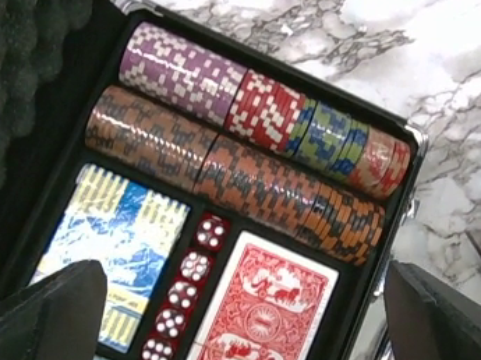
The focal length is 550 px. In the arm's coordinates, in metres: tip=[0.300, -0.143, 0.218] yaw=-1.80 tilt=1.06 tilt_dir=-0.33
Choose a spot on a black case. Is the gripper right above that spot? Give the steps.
Black case: at (17, 219)
Going straight down, the gripper lands at: (207, 290)
Gap right in the picture ≈ -0.104 m
Gap up in the picture ≈ 0.037 m
Picture right, in the arm's axes = (cos(yaw), sin(yaw)) = (cos(-1.80), sin(-1.80)) = (-0.227, -0.974)
Picture up, in the arm's axes = (-sin(yaw), cos(yaw)) = (0.974, -0.227)
Move = gap right × picture right + gap up × picture up = -0.104 × (-0.227, -0.974) + 0.037 × (0.974, -0.227) = (0.060, 0.093) m
Target = tip + move = (0.300, -0.143) + (0.060, 0.093) = (0.360, -0.050) m
Length of the move = √(0.060² + 0.093²) = 0.111 m
Lined up (within 0.02 m)? 0.111 ≥ 0.02, so no
